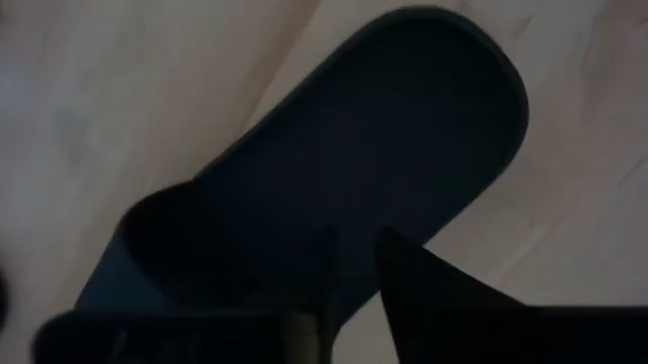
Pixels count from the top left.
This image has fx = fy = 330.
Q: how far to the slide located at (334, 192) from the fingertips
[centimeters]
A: 3.4 cm in a straight line.
